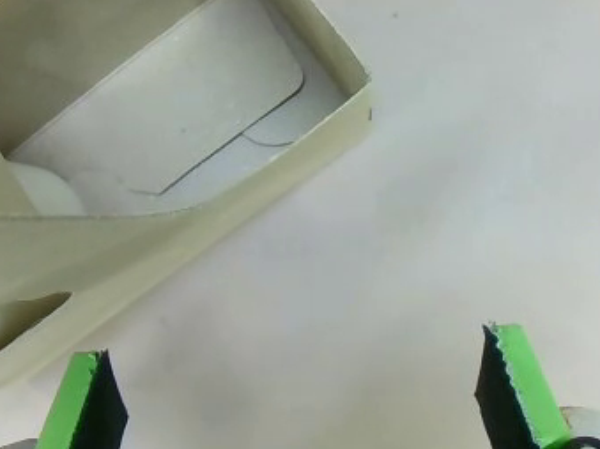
The estimated depth of the spot at (346, 13) from the camera is 9.5in.
In terms of distance to the camera, between the spot at (430, 43) and the spot at (515, 389) the larger belongs to the spot at (430, 43).
The camera sees the carrier located at (200, 106) at a depth of 9.8in.
Straight-line distance, the spot at (430, 43) to the spot at (443, 289): 3.7in.
The z-distance from the camera to the spot at (176, 200) is 9.8in.
The straight-line distance between the carrier located at (200, 106) and the spot at (176, 200) is 1.5in.
Relative to the camera, the spot at (351, 197) sits at a depth of 9.5in.
